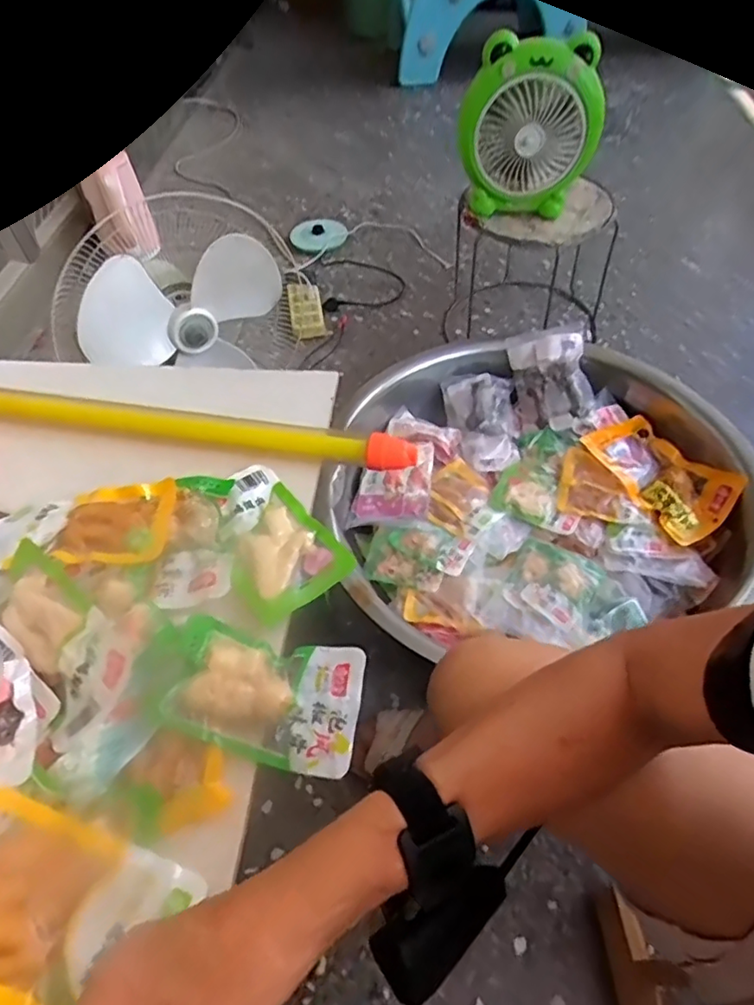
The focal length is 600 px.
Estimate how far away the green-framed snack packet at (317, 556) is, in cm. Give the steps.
Edge pixels: (270, 484), (354, 568)
True span: about 9.2 cm
Apparent span = sqrt((354 - 270)^2 + (568 - 484)^2) = 119 px
Depth = focal length * true span / apparent span = 600 * 9.2 / 119 = 46.4 cm
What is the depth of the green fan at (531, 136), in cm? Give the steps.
Edge pixels: (546, 35), (546, 219)
True span: about 31.7 cm
Apparent span = 219 - 35 = 184 px
Depth = focal length * true span / apparent span = 600 * 31.7 / 184 = 103.4 cm
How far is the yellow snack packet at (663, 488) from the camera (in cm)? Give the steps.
Edge pixels: (602, 427), (713, 534)
True span: about 24.0 cm
Apparent span = sqrt((713 - 602)^2 + (534 - 427)^2) = 154 px
Depth = focal length * true span / apparent span = 600 * 24.0 / 154 = 93.5 cm
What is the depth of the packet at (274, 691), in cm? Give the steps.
Edge pixels: (164, 644), (363, 686)
True span: about 12.8 cm
Apparent span = sqrt((363 - 164)^2 + (686 - 644)^2) = 203 px
Depth = focal length * true span / apparent span = 600 * 12.8 / 203 = 37.8 cm
